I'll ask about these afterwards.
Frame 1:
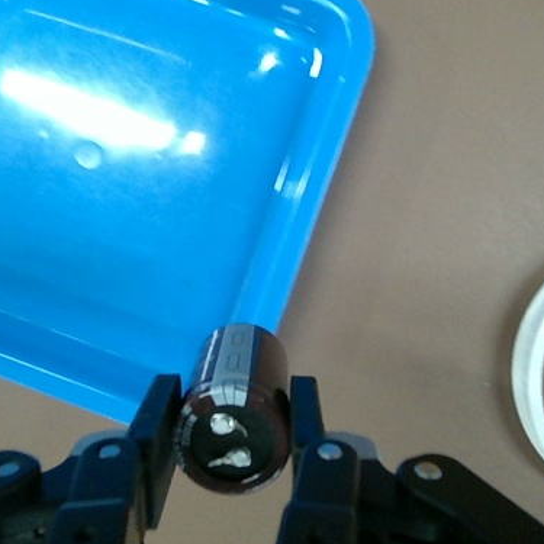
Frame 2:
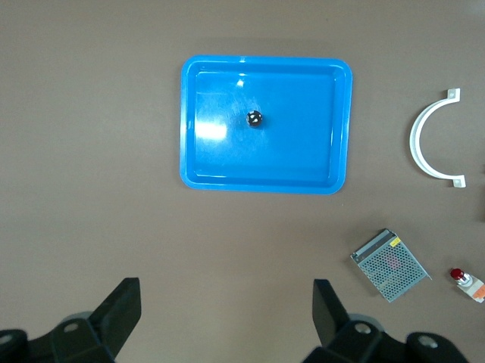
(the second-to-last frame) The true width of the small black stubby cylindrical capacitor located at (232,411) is 2.6 cm.
